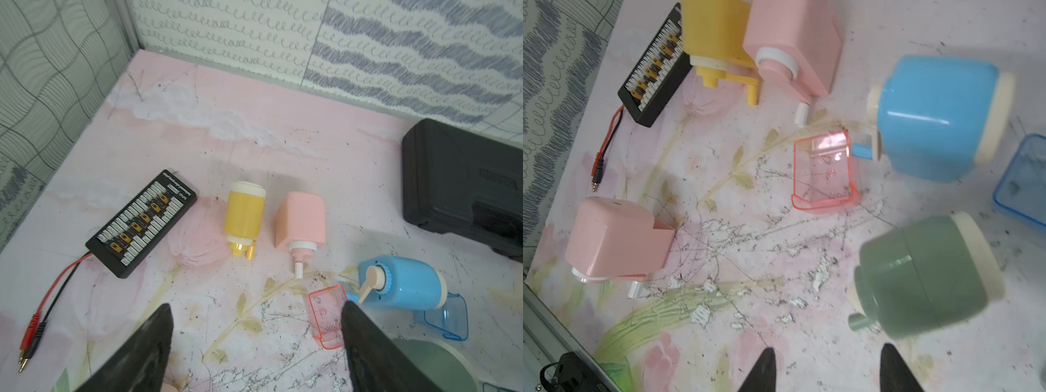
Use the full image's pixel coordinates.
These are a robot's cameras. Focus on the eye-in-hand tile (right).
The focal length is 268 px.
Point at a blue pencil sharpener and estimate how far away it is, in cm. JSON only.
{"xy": [938, 115], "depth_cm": 14.7}
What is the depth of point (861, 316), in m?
0.200
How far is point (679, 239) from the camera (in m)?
0.316
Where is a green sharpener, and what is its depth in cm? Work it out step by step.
Location: (921, 272)
Opposite edges: (857, 295), (993, 255)
Size in the image = sqrt((993 - 857)**2 + (295 - 255)**2) = 142 px
Physical size ~ 7.3 cm
Depth = focal length * physical size / size in the image = 268 * 7.3 / 142 = 13.8 cm
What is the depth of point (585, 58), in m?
0.440
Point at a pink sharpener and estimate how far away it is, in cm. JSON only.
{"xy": [615, 239], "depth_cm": 25.7}
